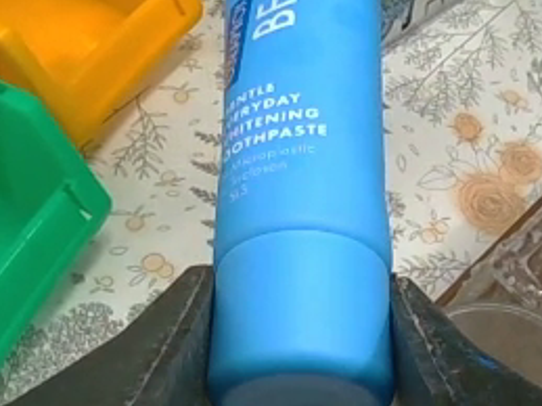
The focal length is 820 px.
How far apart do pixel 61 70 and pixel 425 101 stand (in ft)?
0.709

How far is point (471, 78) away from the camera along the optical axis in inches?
20.47

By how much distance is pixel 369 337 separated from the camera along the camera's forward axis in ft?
0.387

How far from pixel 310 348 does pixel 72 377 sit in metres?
0.034

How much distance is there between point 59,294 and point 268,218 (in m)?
0.286

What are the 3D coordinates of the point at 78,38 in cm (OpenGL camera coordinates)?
(-11.0, 9.5, -47.8)

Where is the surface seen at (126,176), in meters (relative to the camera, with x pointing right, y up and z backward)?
(-0.075, 0.014, -0.436)

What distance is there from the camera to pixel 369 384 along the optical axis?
4.57 inches

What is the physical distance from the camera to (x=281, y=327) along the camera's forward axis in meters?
0.116

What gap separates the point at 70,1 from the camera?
49.3cm

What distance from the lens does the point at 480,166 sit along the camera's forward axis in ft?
1.581

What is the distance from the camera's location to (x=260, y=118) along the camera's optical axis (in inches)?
5.61

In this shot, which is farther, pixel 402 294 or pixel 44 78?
pixel 44 78

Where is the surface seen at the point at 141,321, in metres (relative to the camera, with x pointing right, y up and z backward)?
(-0.018, -0.016, -0.115)

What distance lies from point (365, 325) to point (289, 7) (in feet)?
0.226

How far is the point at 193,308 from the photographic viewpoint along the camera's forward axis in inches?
4.79

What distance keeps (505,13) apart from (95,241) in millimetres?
326

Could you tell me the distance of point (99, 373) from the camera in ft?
0.312

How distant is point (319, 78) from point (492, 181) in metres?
0.354
